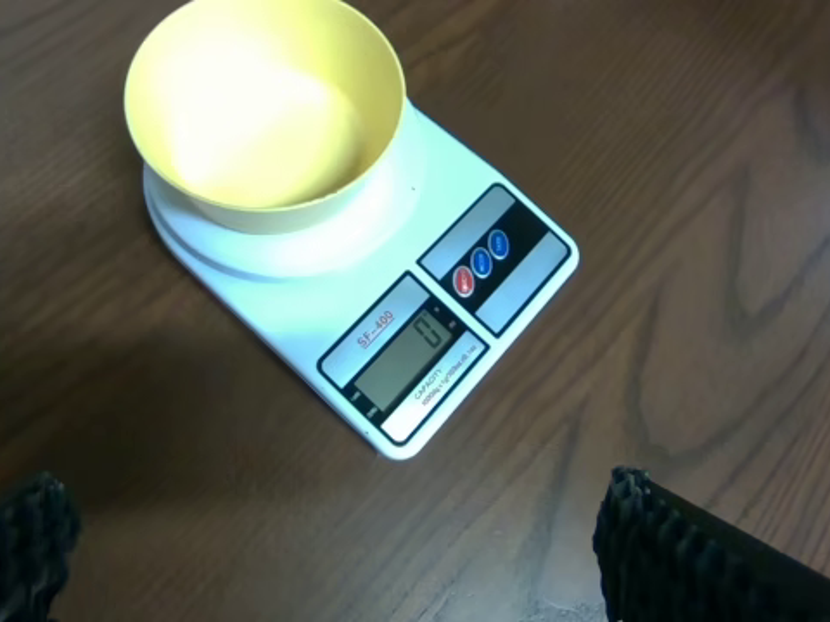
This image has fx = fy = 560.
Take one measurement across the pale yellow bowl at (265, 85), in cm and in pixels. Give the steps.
Physical span ≈ 11.8 cm
Edge pixels: (127, 116), (400, 116)
Apparent span = 400 − 127 = 273 px
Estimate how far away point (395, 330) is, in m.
0.270
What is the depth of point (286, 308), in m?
0.269
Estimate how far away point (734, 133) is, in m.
0.349
